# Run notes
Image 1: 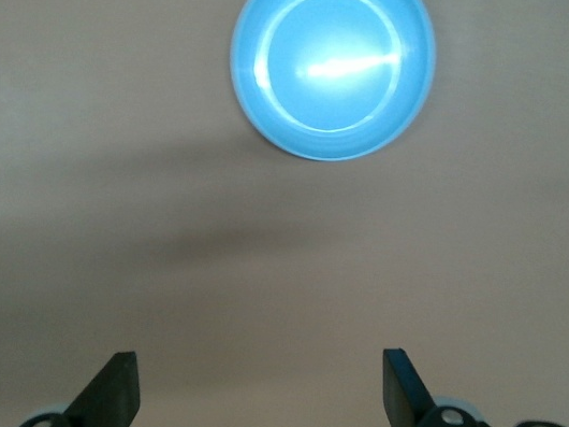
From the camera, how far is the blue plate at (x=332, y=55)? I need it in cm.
About 41.9 centimeters.
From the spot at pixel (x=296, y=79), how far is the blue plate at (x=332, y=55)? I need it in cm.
My estimate is 4.3 centimeters.
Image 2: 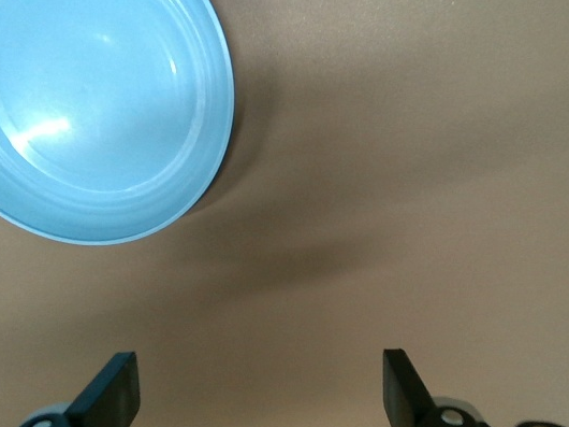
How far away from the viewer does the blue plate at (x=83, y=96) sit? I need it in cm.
I'd estimate 26.0 centimeters.
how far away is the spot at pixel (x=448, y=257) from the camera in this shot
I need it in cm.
28.5 centimeters or so.
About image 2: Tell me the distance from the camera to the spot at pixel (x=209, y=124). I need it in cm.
Approximately 25.2 centimeters.
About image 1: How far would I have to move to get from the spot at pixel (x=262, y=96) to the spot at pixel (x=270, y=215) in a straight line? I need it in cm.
13.1 centimeters
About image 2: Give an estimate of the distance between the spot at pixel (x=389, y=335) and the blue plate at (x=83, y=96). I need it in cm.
I get 26.7 centimeters.
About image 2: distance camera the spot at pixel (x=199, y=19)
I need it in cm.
Roughly 23.0 centimeters.
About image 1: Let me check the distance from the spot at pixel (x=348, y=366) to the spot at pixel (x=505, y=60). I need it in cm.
Around 38.8 centimeters, point to point.
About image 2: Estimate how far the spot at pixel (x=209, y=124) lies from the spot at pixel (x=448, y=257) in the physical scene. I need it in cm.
Around 18.2 centimeters, point to point.
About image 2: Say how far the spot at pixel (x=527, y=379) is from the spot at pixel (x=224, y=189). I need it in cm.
Looks like 26.9 centimeters.
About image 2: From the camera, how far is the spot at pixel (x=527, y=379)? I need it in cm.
31.5 centimeters, roughly.
